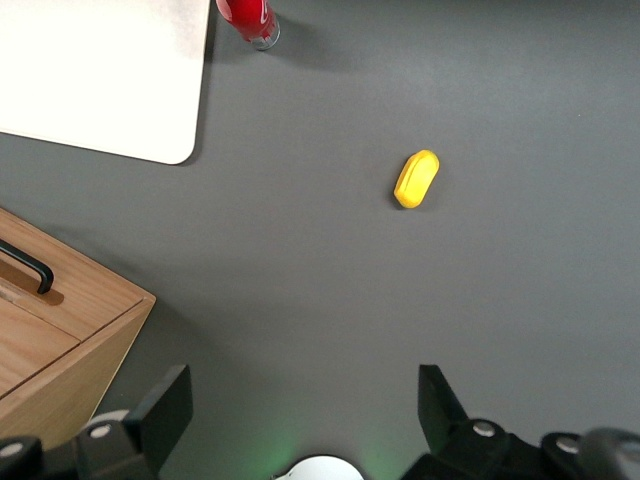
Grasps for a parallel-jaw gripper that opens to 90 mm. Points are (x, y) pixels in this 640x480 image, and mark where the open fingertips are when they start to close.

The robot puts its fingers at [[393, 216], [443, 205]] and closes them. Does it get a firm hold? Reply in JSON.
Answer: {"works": false, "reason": "slips"}

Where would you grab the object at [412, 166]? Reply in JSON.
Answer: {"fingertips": [[386, 166], [440, 188]]}

